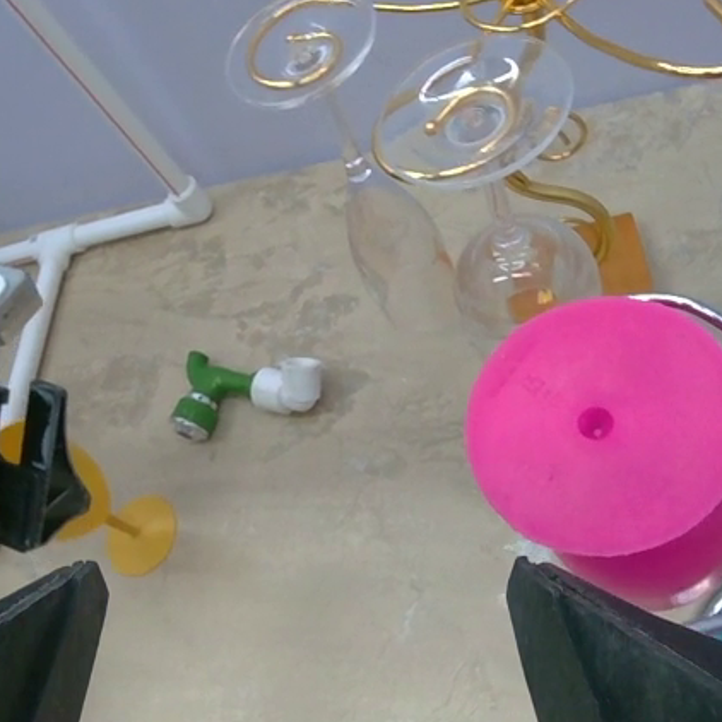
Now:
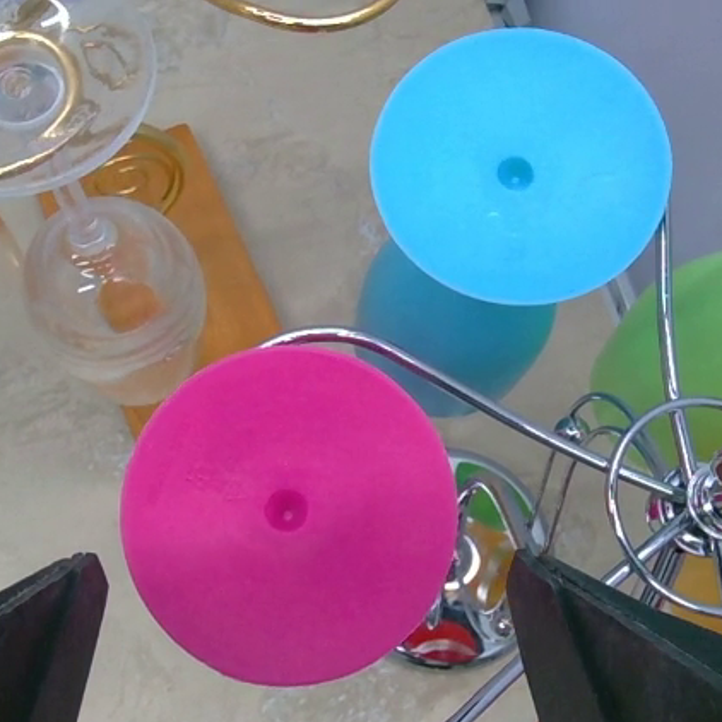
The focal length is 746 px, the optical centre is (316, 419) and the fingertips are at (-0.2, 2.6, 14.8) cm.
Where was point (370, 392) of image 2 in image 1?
[687, 343]
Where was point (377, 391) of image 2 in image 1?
[693, 343]
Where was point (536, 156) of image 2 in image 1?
out of view
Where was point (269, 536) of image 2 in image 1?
[577, 440]
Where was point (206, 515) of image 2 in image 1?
[531, 413]
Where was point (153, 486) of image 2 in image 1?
[496, 384]
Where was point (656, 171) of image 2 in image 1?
out of view
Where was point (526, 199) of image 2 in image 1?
out of view
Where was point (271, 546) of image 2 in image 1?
[577, 448]
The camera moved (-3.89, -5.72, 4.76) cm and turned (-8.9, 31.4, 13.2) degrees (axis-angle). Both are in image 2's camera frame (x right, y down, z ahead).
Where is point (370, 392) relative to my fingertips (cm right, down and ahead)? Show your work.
Match in image 1: (687, 343)
Lens distortion: small
Without the rotation = (687, 343) rotated by (8.9, -31.4, -13.2) degrees = (220, 202)
Shift in y = 202 - 392 = -190 px
Pixels from centre = 202 - 419 = -217 px
Depth = (focal length * move down - pixels from centre * move ahead) / shift = (746 * (-5.72) - (-217) * 4.76) / (-190) = (-4267.12 - (-1032.92)) / (-190) = -3234.2 / (-190) = 17.0 cm
Right of the camera = (x - centre x) * depth / focal length = (370 - 316) * 17.0 / 746 = 1.2 cm
Down from the camera = (y - centre y) * depth / focal length = (392 - 419) * 17.0 / 746 = -0.6 cm
Offset = (right, down, depth) - fingertips = (1.2, -0.6, 17.0) - (-0.2, 2.6, 14.8) = (1.4, -3.2, 2.2) cm
Would the fingertips close on that exact spot? no
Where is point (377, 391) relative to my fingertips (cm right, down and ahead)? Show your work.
Match in image 1: (693, 343)
Lens distortion: small
Without the rotation = (693, 343) rotated by (8.9, -31.4, -13.2) degrees = (225, 202)
Shift in y = 202 - 391 = -189 px
Pixels from centre = 202 - 419 = -217 px
Depth = (focal length * move down - pixels from centre * move ahead) / shift = (746 * (-5.72) - (-217) * 4.76) / (-189) = (-4267.12 - (-1032.92)) / (-189) = -3234.2 / (-189) = 17.1 cm
Right of the camera = (x - centre x) * depth / focal length = (377 - 316) * 17.1 / 746 = 1.4 cm
Down from the camera = (y - centre y) * depth / focal length = (391 - 419) * 17.1 / 746 = -0.6 cm
Offset = (right, down, depth) - fingertips = (1.4, -0.6, 17.1) - (-0.2, 2.6, 14.8) = (1.6, -3.2, 2.3) cm
Would the fingertips close on that exact spot? no
